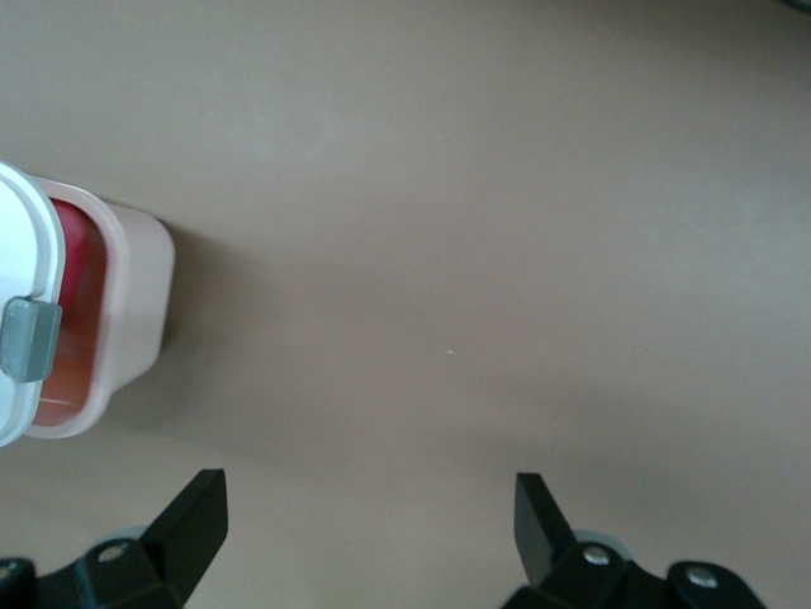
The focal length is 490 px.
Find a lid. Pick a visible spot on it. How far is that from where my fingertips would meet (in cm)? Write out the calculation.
Where the fingertips would meet: pixel (376, 485), depth ≈ 16.4 cm
Lid: pixel (32, 240), depth ≈ 35.4 cm
Ahead = object depth − fingertip depth = 35.4 − 16.4 = 19.0 cm
Right of the fingertips ≈ -26.3 cm
Down from the fingertips ≈ -10.8 cm
Total distance = √(ahead² + right² + down²) = √(19.0² + (-26.3)² + (-10.8)²) = 34.2 cm
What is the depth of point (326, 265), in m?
0.56
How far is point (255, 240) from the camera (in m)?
0.56
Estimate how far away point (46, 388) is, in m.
0.44
